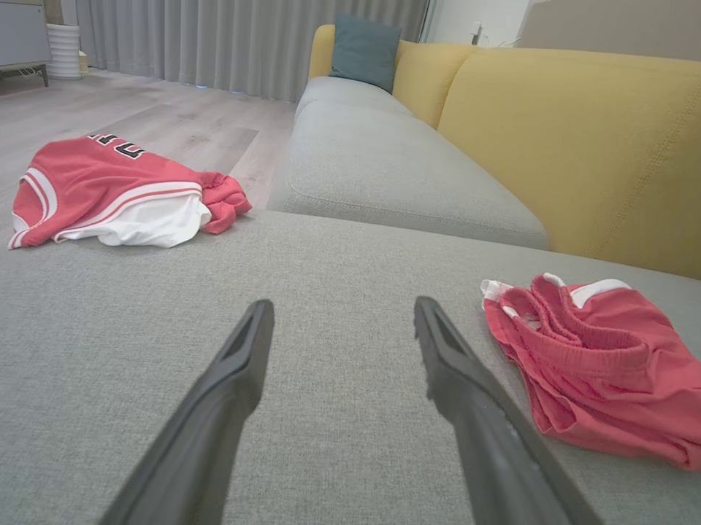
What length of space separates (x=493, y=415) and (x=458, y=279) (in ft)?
1.044

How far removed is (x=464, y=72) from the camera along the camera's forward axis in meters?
1.404

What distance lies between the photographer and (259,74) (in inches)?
132.47

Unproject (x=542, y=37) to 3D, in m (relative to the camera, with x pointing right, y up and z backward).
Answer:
(0.787, 0.923, -1.477)

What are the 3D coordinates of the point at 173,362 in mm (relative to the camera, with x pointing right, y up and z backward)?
(-115, -65, -225)

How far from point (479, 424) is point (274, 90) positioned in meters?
3.846

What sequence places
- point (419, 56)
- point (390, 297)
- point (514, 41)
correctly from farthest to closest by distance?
1. point (419, 56)
2. point (514, 41)
3. point (390, 297)

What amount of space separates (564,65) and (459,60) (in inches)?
30.77

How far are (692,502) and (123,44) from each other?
4.280 m

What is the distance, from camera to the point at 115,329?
9.45 inches

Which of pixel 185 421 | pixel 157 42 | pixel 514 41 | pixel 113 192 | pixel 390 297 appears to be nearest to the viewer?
pixel 185 421

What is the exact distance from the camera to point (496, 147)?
107.0cm

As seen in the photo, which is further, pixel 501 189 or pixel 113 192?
pixel 501 189

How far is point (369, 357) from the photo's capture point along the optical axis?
0.257 m

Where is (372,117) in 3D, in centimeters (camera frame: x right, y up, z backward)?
(7.3, 49.7, -124.3)

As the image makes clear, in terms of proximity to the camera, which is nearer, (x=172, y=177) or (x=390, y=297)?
(x=390, y=297)

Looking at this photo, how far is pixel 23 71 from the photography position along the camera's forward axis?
241.8 cm

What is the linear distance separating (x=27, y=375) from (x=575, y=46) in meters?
1.685

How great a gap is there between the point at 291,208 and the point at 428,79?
59.57 inches

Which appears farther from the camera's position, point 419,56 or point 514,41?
point 419,56

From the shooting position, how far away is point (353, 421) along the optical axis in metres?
0.214

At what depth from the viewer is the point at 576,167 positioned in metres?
0.739

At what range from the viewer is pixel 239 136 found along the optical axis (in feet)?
6.884
